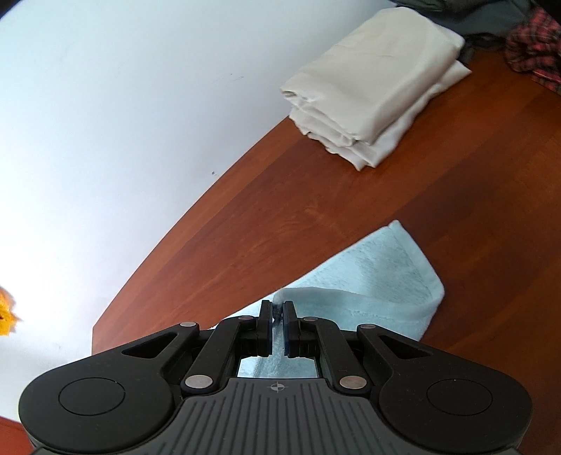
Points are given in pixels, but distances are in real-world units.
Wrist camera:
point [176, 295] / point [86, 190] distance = 0.346m
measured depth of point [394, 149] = 0.315m
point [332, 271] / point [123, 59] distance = 0.511m
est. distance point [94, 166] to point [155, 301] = 0.359m
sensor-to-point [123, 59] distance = 0.322m
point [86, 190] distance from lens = 0.497m
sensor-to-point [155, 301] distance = 0.591m
